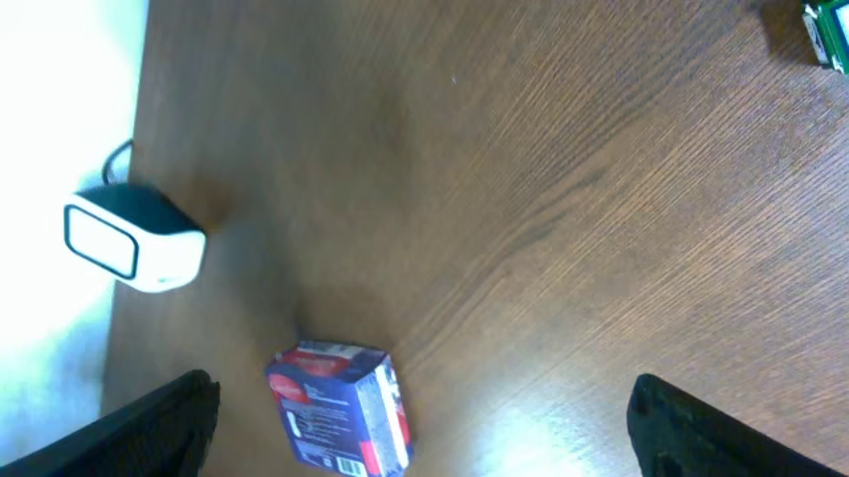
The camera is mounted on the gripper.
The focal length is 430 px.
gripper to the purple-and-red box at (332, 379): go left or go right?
Left
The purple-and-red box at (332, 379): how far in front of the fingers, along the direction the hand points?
Around 21.8 centimetres
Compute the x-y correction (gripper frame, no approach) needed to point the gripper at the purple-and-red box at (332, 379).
Left by 7.9 centimetres and down by 19.9 centimetres
